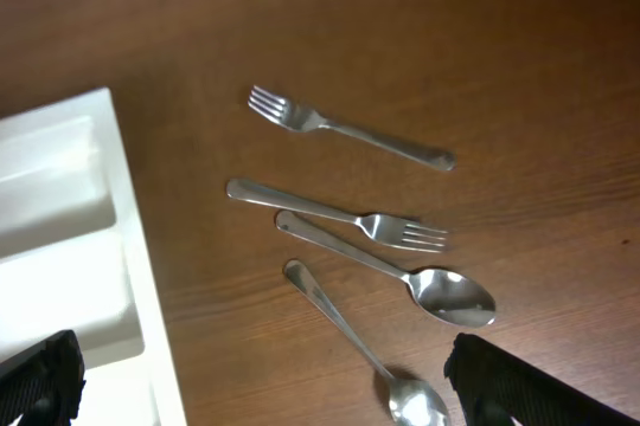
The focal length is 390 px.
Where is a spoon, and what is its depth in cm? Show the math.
Position in the image: (450, 296)
Edge pixels: (276, 220), (495, 317)
Size in the image = √((495 − 276)² + (317 − 220)²) = 240 px
Actual size ≈ 20.1 cm
Depth = focal length × actual size / size in the image = 390 × 20.1 / 240 = 32.7 cm
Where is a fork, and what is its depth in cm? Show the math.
Position in the image: (289, 114)
Edge pixels: (249, 99), (450, 169)
Size in the image = √((450 − 249)² + (169 − 99)²) = 213 px
Actual size ≈ 19.2 cm
Depth = focal length × actual size / size in the image = 390 × 19.2 / 213 = 35.2 cm
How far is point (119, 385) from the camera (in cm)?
33.3
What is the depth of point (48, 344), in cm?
8.2
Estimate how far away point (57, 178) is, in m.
0.362
